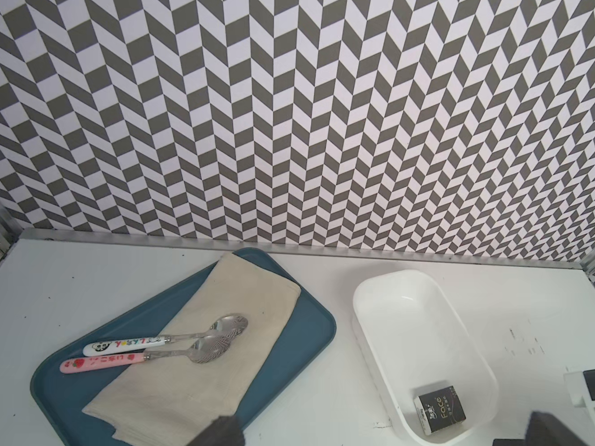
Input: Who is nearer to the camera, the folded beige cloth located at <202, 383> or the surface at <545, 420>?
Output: The surface at <545, 420>
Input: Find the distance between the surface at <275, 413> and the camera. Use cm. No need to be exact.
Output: 40 centimeters
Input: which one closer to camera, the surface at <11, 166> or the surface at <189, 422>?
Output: The surface at <189, 422>
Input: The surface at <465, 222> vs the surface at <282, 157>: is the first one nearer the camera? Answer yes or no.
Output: No
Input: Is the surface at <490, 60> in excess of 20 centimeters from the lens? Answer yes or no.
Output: Yes
